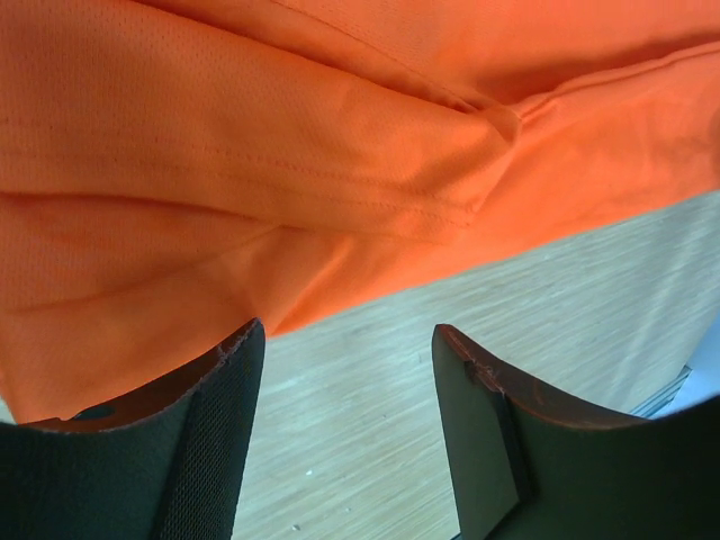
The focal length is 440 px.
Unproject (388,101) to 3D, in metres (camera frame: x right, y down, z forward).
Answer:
(0.009, -0.053, 0.138)

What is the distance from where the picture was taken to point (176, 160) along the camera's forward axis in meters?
0.121

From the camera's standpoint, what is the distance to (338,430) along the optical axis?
0.871 feet

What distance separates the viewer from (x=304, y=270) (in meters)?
0.163

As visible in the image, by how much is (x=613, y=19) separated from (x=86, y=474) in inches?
10.76

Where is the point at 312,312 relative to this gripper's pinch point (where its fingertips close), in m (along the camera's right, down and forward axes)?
(-0.017, -0.002, 0.031)

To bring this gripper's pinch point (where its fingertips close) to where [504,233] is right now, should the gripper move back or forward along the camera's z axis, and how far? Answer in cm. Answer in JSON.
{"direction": "forward", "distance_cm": 8.0}

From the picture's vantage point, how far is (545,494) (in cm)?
6.4

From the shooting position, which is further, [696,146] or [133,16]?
[696,146]

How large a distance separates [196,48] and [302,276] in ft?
0.264

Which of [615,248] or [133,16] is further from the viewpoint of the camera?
[615,248]

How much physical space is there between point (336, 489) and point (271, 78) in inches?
10.66

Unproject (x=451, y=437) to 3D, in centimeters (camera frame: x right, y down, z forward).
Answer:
(2.5, 4.5, 12.2)

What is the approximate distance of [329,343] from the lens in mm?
222

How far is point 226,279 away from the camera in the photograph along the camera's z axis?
5.93 inches

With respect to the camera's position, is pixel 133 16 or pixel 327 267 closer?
pixel 133 16

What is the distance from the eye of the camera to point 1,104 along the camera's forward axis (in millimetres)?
100

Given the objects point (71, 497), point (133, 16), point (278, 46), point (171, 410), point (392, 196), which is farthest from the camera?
point (392, 196)

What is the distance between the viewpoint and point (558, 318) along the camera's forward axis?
360 mm

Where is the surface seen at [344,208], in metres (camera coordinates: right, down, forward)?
(-0.006, -0.022, 0.150)

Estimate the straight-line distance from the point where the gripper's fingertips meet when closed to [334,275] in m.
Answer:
0.032

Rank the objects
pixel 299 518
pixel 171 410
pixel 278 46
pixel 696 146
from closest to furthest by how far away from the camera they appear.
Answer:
pixel 171 410, pixel 278 46, pixel 299 518, pixel 696 146

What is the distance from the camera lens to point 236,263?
0.151 m

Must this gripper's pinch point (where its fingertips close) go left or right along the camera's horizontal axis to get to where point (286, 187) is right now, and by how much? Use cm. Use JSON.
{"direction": "left", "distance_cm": 2.0}

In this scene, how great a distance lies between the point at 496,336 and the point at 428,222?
0.586 ft

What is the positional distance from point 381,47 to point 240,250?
0.086 meters

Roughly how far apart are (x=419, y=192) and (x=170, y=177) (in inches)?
3.22
